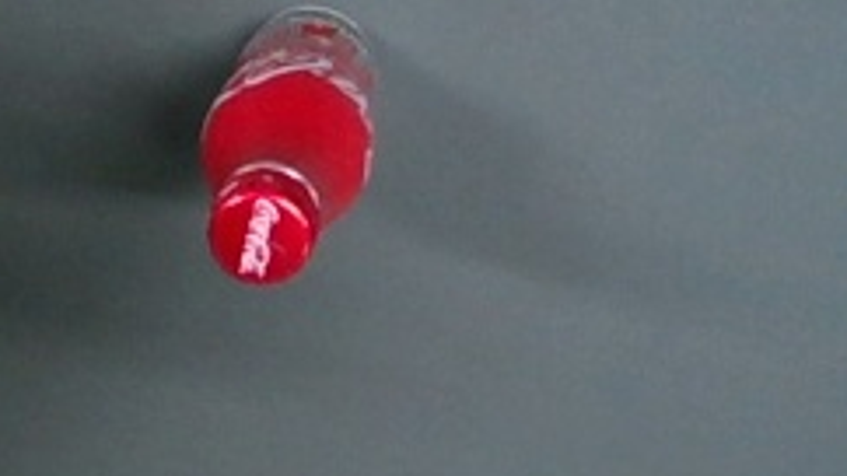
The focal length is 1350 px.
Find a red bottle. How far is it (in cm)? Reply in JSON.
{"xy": [288, 127], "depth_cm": 38.4}
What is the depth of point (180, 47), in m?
0.52
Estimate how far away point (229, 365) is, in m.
0.56
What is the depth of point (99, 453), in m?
0.57
